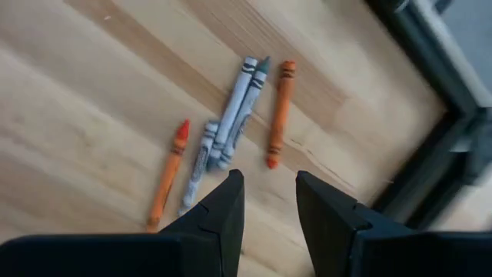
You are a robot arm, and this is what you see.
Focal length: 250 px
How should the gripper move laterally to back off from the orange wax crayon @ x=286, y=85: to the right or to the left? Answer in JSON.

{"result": "left"}

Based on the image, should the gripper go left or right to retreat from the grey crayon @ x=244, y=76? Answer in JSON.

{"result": "right"}

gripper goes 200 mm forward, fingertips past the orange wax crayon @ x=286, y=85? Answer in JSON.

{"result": true}

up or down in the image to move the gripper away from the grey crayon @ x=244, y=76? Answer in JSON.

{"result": "down"}

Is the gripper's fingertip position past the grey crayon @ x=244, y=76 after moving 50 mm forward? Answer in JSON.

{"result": false}

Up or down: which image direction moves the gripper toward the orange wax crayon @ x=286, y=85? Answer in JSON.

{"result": "up"}

